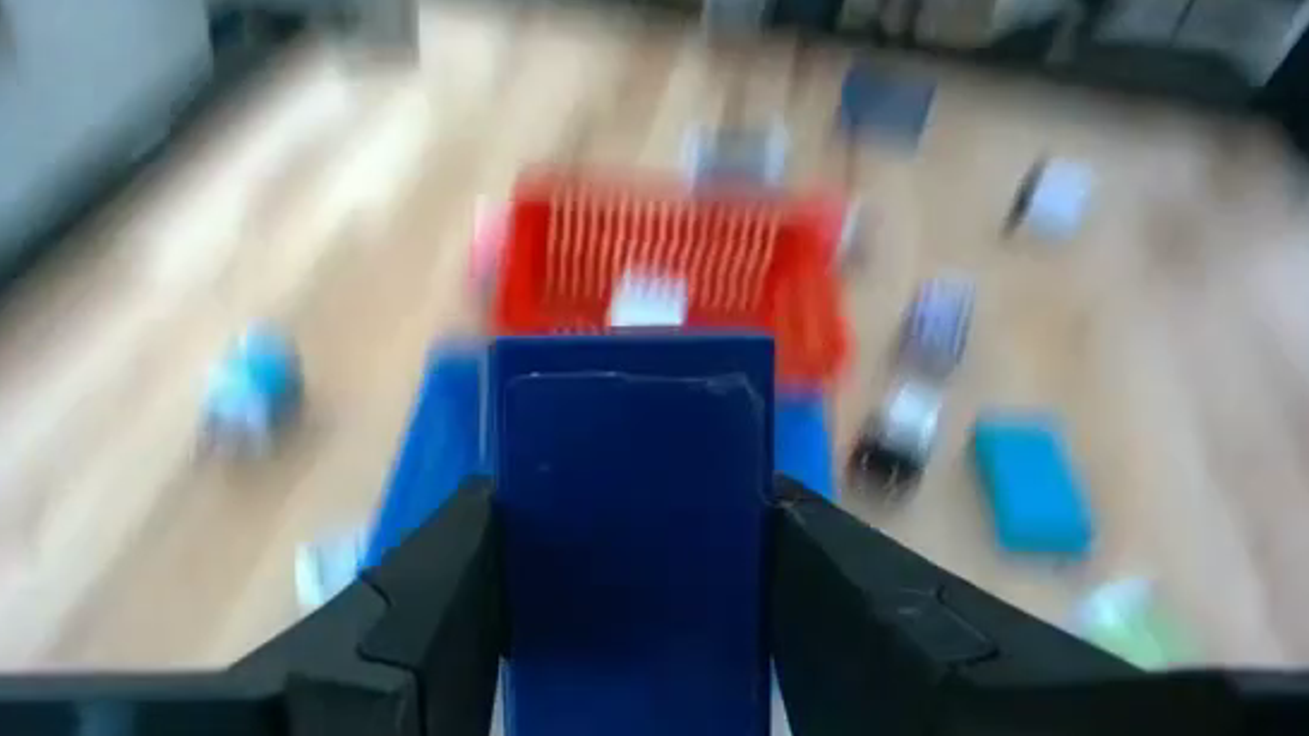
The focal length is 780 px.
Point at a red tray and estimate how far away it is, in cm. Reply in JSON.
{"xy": [734, 296], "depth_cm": 41.0}
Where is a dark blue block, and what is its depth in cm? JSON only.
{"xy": [631, 531], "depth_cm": 9.4}
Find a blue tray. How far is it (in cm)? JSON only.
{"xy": [415, 451], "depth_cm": 27.9}
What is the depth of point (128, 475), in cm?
32.5
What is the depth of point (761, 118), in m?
0.554
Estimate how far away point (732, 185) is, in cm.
49.0
